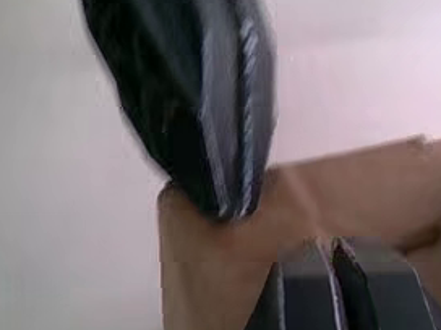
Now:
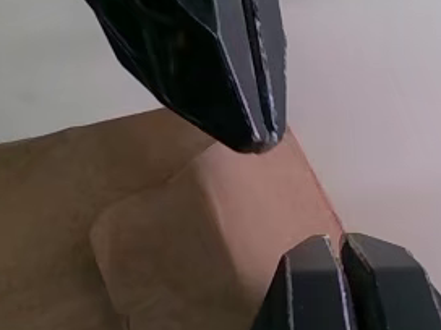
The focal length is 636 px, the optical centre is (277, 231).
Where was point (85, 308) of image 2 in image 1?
out of view
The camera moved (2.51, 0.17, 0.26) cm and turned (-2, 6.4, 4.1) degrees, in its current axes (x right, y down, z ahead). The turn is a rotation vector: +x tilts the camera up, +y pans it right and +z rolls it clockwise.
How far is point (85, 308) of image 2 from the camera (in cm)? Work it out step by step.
In image 1: out of view, so can't triangulate
Depth by eye ≈ 10.4 cm
